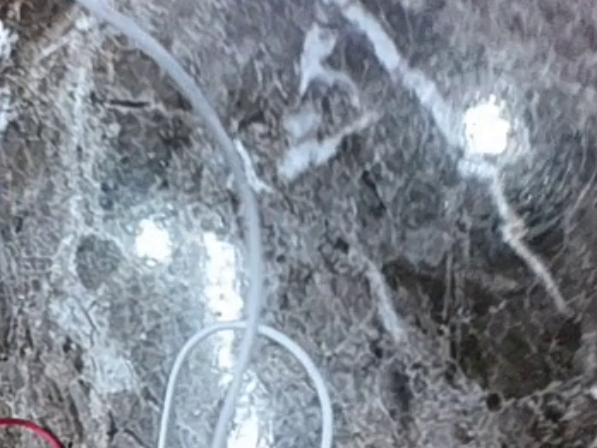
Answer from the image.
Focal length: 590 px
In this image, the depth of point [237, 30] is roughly 16 cm.
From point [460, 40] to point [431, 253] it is 5 cm.
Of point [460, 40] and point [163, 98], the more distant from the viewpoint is point [163, 98].
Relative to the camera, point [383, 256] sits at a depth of 13 cm.
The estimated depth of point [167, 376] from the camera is 14 cm.
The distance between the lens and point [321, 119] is 14 cm.
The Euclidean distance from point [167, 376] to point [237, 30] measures 10 cm.
